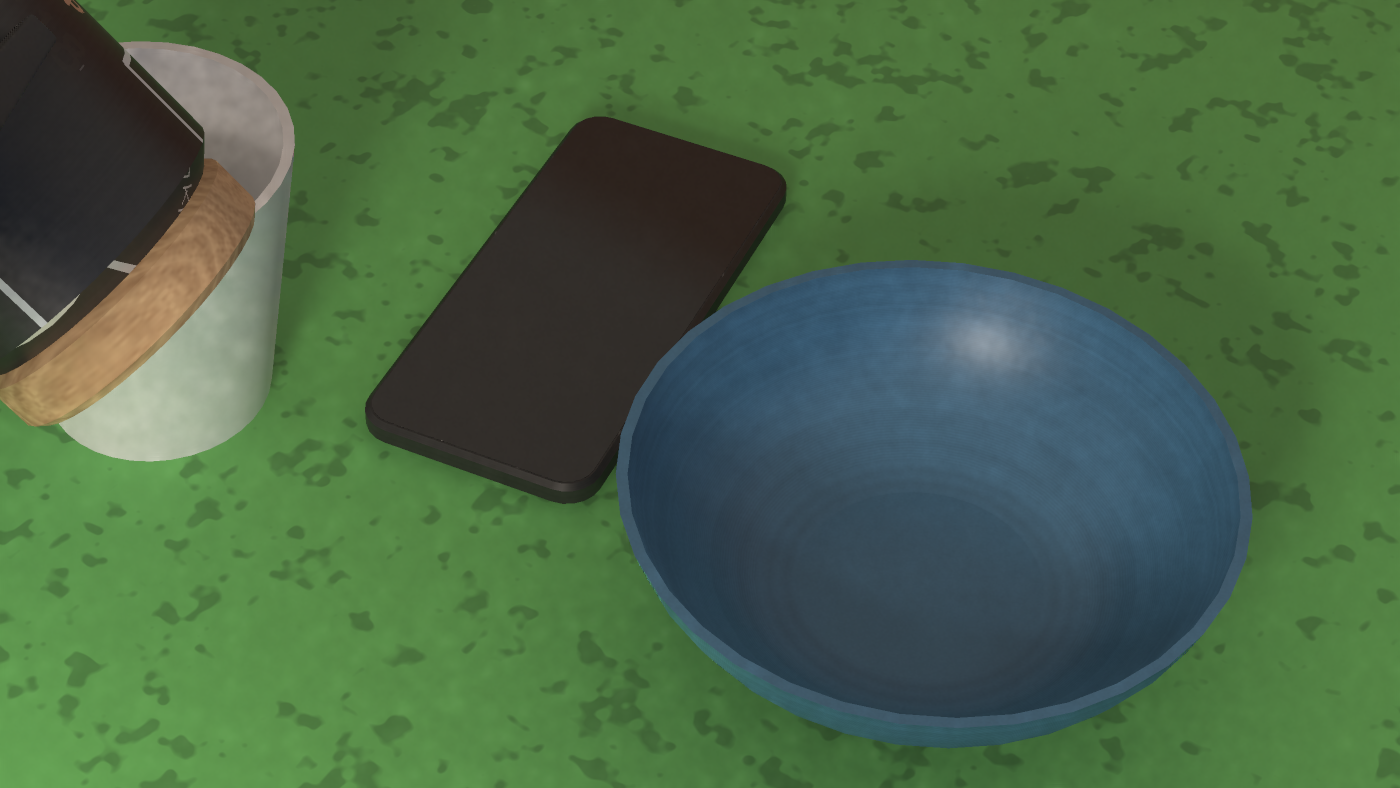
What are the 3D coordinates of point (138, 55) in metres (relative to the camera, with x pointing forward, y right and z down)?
(0.770, -0.154, -0.093)

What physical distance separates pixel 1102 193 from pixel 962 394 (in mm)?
118

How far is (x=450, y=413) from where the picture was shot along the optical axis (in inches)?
30.85

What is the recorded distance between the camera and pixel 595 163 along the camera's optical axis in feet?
2.820

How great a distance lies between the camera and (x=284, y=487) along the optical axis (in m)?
0.774

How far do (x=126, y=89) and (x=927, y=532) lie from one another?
0.284m

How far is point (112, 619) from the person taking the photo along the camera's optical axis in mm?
739

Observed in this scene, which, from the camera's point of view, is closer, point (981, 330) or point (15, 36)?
point (15, 36)

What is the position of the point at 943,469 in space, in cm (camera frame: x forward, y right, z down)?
(77.7, 6.7, 2.1)

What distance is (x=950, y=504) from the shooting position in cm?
76.9

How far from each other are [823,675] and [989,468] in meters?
0.087

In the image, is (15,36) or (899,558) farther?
(899,558)

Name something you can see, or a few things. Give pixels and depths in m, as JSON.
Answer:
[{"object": "bowl", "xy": [933, 501], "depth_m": 0.770}]

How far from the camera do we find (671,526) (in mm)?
735

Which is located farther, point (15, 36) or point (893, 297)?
point (893, 297)

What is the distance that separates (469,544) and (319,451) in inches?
2.17

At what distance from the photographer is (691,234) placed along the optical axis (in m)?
0.838

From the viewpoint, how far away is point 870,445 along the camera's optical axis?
77.9 centimetres
